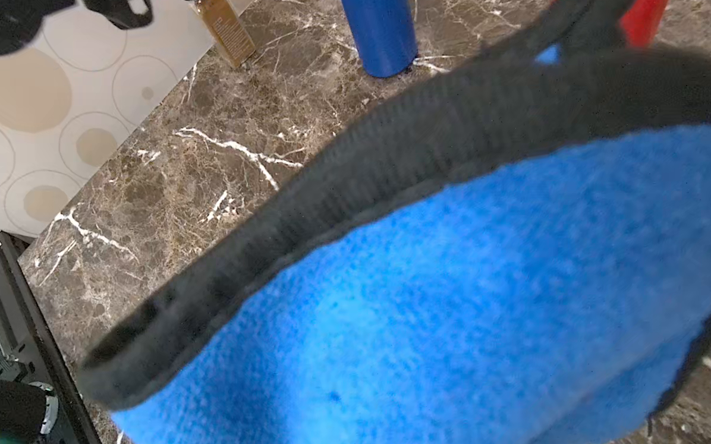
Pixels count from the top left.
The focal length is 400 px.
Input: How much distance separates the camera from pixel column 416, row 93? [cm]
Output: 6.6
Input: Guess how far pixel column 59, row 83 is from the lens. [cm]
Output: 56.1
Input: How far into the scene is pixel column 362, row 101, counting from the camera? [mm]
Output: 470
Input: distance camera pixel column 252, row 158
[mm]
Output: 484
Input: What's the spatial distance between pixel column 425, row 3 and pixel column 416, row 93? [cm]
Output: 50.2
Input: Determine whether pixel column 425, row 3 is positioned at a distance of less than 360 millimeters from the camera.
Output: No.
